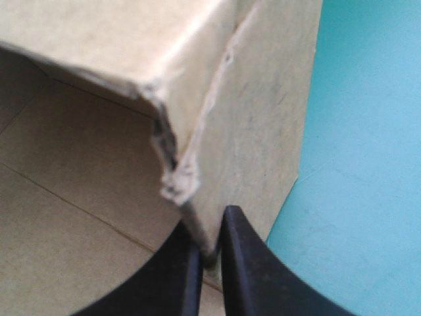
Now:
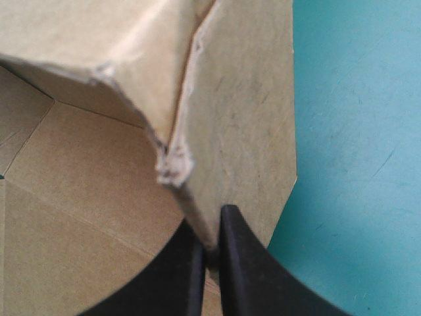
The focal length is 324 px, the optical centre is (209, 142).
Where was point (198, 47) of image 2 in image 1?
moved
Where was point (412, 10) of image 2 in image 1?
[349, 158]
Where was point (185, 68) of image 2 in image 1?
moved
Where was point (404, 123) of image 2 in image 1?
hidden
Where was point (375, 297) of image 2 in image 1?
out of view
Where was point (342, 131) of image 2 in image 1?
hidden
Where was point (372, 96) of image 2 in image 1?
[283, 248]
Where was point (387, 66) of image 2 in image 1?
[307, 215]
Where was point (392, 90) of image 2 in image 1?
[306, 248]
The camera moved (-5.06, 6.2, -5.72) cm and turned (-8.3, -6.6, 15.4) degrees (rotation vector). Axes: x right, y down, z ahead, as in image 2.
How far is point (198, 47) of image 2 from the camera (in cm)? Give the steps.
Same point in image 1: it moved, so can't triangulate
Depth by eye ≈ 8.5 cm
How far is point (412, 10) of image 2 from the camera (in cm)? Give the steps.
Same point in image 1: (349, 158)
Lens distortion: small
Without the rotation = (349, 158) rotated by (8.3, 6.6, -15.4) degrees = (390, 65)
Disparity in y = 65 - 10 = 55 px
Pixels from centre = 65 - 142 = -77 px
Depth = (focal length * move down - pixels from centre * move ahead) / disparity = (324 * 6.2 - (-77) * (-5.72)) / 55 = (2008.8 - 440.44) / 55 = 1568.36 / 55 = 28.5 cm
